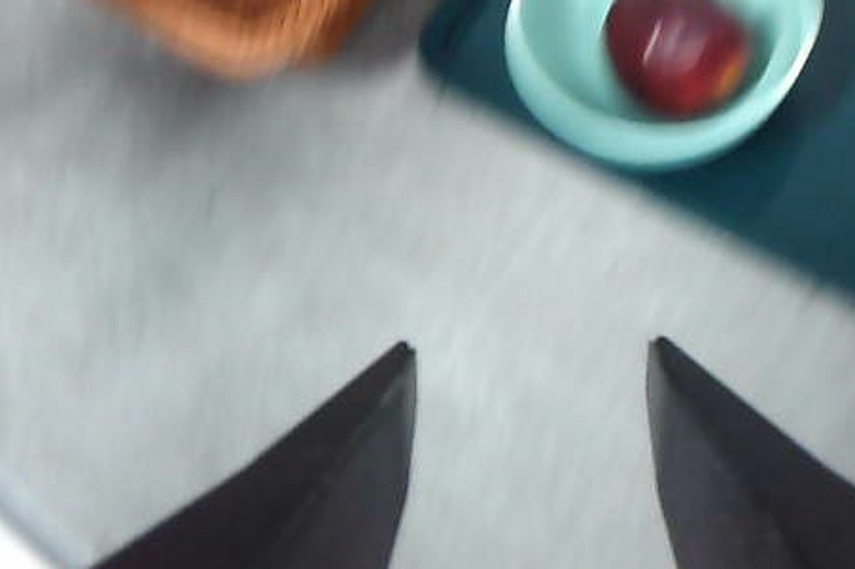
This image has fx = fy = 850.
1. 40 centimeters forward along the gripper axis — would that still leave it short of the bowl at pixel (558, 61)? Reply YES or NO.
NO
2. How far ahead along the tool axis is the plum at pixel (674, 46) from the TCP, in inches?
Roughly 8.9 inches
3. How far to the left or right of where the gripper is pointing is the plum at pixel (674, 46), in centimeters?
5.8 centimeters right
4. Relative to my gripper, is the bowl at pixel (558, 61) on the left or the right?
Right
